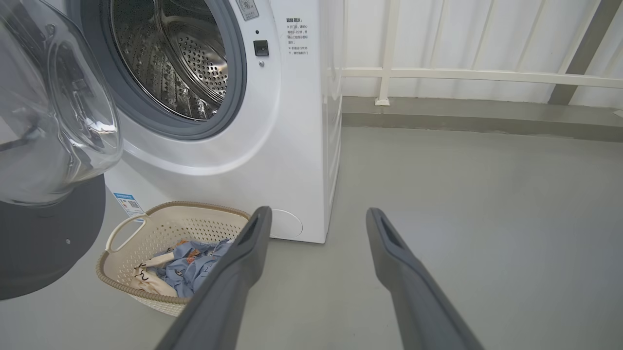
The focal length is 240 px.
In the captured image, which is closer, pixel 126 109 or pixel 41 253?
pixel 41 253

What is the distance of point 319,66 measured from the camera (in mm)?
346

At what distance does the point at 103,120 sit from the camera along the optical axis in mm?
318

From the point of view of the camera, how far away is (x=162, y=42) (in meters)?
0.62

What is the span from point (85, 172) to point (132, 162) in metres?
0.28

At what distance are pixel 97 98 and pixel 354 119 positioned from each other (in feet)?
3.11

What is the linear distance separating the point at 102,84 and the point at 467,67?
126.8 cm

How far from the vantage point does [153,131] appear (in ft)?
1.63

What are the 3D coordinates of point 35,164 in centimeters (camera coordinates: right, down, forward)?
(-28.9, -1.0, 24.3)

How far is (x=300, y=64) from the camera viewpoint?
1.141ft

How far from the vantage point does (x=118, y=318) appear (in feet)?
1.60

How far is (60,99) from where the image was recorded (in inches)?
10.59

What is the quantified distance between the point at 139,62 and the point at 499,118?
1284mm

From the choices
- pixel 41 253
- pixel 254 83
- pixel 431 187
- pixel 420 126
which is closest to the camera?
pixel 41 253

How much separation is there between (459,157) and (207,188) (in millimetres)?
881

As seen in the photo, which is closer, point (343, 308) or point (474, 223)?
point (343, 308)

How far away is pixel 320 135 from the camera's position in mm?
410

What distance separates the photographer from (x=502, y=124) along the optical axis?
1.03 metres

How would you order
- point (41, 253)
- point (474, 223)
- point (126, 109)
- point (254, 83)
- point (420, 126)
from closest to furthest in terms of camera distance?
point (41, 253) → point (254, 83) → point (126, 109) → point (474, 223) → point (420, 126)

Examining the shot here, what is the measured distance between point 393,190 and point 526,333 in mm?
444

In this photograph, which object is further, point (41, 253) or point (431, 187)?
point (431, 187)

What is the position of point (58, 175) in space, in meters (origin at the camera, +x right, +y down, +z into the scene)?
(-0.285, 0.002, 0.264)

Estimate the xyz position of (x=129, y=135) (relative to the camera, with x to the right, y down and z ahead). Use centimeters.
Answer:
(-38.4, -8.2, 51.1)
